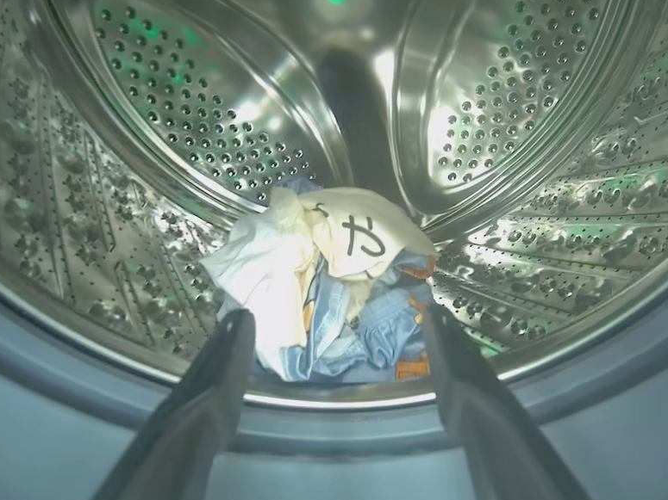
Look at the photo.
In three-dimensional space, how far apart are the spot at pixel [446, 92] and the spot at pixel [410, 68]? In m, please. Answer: My estimate is 0.037 meters.
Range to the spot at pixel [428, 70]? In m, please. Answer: I'd say 0.348 meters.
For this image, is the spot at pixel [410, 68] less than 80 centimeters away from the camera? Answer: Yes.
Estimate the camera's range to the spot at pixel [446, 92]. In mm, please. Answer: About 355 millimeters.
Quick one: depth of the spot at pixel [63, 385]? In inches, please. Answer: Close to 7.1 inches.
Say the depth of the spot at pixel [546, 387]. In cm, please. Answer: 16.0 centimeters or so.
